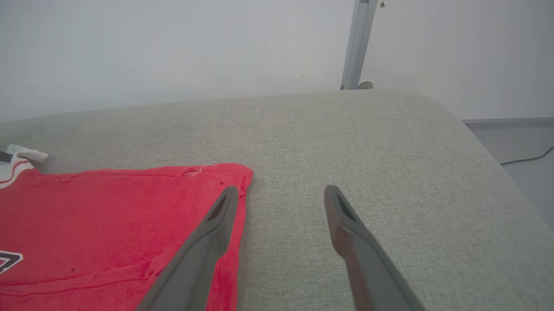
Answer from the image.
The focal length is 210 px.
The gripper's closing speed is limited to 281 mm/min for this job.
Q1. Of the two, the point at <173, 43> and the point at <423, 29>, which one is farther back?
A1. the point at <423, 29>

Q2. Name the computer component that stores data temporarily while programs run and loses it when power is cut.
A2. RAM

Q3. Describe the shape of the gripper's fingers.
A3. Long and tapered, narrowing toward the tips

Q4. So how far is the slim pale-grey metal post at <357, 43> from the point at <173, 43> (centimeters)?
A4. approximately 44.0 centimeters

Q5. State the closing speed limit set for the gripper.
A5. 281 mm/min

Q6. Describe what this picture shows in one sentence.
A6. Two dark gripper fingers reach over a grey-green surface with a red cloth item lying on its left side and a pale wall behind.

